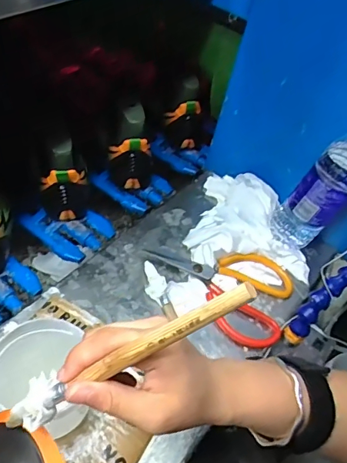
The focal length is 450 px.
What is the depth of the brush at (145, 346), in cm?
25.4
